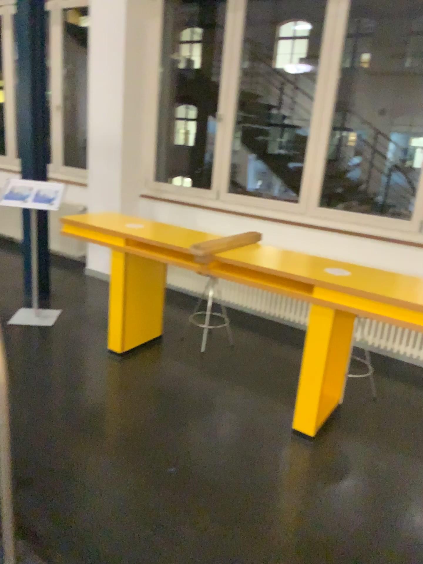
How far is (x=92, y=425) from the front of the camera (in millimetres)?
2422

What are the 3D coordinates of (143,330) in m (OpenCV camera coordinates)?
(-0.49, 0.39, 3.33)

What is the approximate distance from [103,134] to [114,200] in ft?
2.09

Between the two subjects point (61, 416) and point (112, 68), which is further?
point (112, 68)

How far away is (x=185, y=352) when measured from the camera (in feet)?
11.0

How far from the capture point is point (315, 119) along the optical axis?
12.0 ft

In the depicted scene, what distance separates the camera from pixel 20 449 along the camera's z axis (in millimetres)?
2203

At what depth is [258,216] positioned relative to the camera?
4078 millimetres

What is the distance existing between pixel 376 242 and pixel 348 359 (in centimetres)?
96

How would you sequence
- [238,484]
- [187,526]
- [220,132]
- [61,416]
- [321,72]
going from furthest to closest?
[220,132], [321,72], [61,416], [238,484], [187,526]

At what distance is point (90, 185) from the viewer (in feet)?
15.3

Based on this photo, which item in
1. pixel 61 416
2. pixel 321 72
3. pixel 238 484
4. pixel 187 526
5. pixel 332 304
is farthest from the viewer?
pixel 321 72

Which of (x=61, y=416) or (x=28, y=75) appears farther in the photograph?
(x=28, y=75)

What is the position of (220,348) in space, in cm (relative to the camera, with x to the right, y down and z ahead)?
(7, 55, 348)

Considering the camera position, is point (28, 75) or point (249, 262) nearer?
point (249, 262)

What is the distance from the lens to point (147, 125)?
4539 millimetres

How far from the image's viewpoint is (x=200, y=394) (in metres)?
2.82

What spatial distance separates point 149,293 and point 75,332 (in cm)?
70

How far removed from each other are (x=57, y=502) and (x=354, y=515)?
1.26m

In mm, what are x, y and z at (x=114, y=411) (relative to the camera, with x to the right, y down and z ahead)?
(-533, 755, 2555)

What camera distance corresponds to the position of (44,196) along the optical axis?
10.9ft

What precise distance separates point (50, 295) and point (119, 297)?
1.37 meters

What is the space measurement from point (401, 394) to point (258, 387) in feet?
3.19
